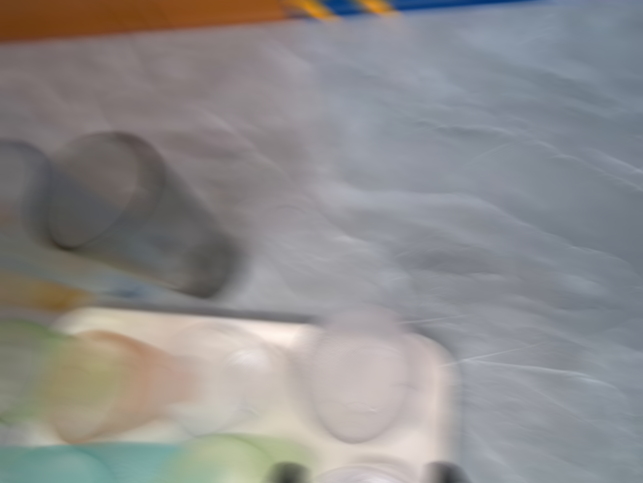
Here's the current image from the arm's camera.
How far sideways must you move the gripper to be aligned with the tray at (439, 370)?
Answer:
right 59 mm
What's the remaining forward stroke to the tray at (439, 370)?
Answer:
161 mm
